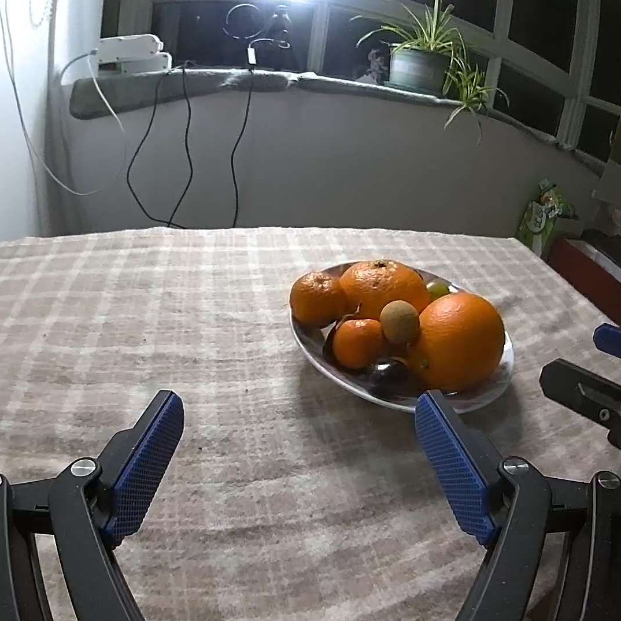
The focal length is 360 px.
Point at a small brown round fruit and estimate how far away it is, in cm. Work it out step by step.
Pixel: (398, 318)
Opposite edges: (399, 300), (399, 344)
Size in the image = 344 − 300 = 44 px
True size ≈ 2.8 cm
Distance = focal length × true size / size in the image = 360 × 2.8 / 44 = 22.9 cm
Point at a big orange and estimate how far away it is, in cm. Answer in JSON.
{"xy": [455, 352], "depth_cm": 20.1}
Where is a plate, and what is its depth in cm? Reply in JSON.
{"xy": [311, 339], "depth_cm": 23.9}
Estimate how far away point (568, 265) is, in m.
0.780
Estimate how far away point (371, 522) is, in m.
0.163
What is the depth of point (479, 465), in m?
0.075
